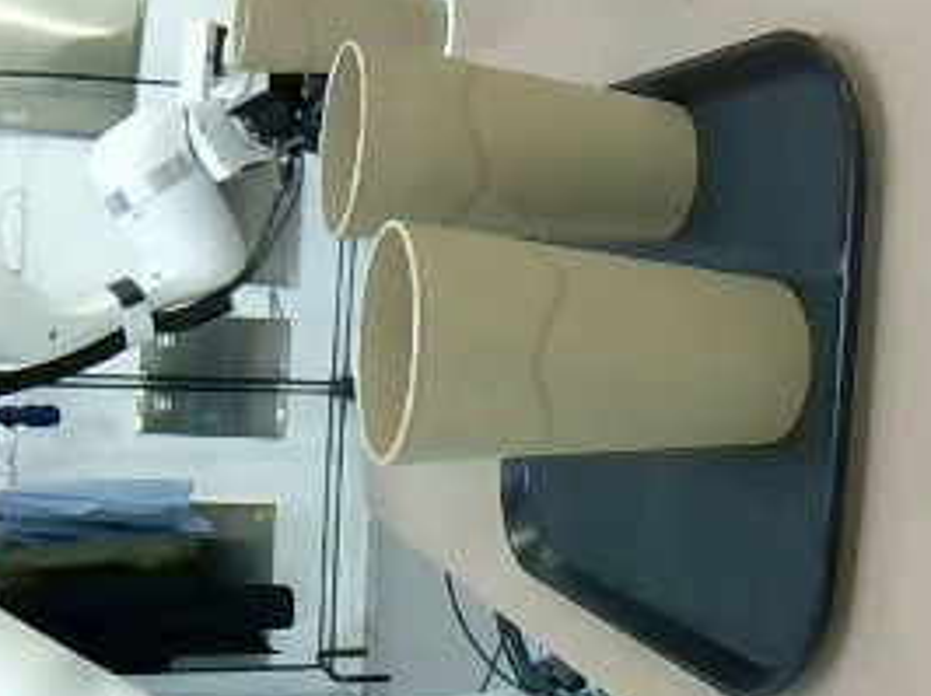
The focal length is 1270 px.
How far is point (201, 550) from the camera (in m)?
3.992
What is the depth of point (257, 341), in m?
4.119
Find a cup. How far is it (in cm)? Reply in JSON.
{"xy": [435, 138], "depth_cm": 50.4}
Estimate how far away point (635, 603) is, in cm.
60.5
